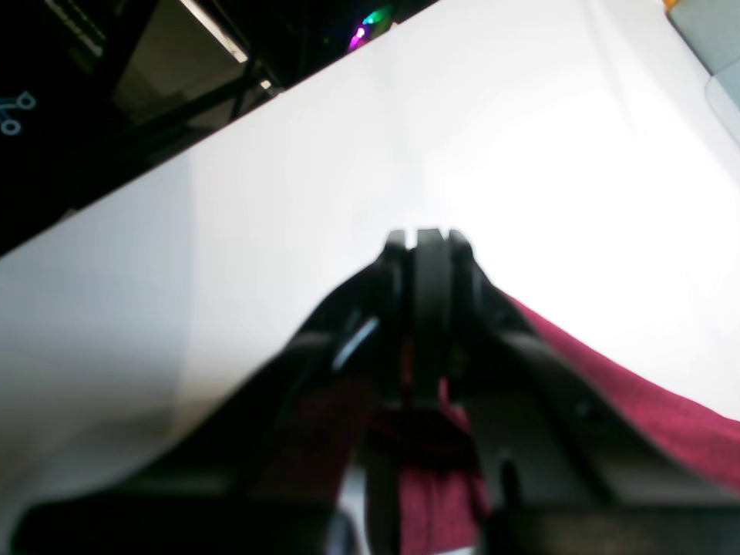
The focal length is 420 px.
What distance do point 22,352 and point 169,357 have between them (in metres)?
0.055

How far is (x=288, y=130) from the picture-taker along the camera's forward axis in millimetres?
268

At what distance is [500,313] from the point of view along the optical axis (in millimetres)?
82

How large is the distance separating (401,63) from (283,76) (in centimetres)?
53.0

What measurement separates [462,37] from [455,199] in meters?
0.161

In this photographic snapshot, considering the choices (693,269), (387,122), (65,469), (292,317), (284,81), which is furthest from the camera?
(284,81)

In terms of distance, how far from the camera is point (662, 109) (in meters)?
0.441

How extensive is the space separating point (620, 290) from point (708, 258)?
0.154m

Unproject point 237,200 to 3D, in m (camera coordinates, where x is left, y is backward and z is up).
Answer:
(0.073, -0.244, 0.043)

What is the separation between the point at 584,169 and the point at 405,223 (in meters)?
0.200

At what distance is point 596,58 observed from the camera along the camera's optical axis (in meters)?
0.421

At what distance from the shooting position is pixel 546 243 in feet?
1.038

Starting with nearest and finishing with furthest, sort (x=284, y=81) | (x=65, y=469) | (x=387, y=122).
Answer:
(x=65, y=469)
(x=387, y=122)
(x=284, y=81)

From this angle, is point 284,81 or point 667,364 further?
point 284,81

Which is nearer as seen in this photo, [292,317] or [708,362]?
[292,317]

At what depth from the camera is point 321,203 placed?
0.856 ft

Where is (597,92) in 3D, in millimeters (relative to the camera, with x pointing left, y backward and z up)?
(-232, -404, 189)

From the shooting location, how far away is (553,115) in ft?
1.203

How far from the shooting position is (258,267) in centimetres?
23.6

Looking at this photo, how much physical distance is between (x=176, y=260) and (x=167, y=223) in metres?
0.020

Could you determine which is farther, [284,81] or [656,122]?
[284,81]

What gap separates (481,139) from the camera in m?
0.325

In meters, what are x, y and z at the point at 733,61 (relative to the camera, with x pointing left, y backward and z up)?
(-0.465, -0.484, 0.278)
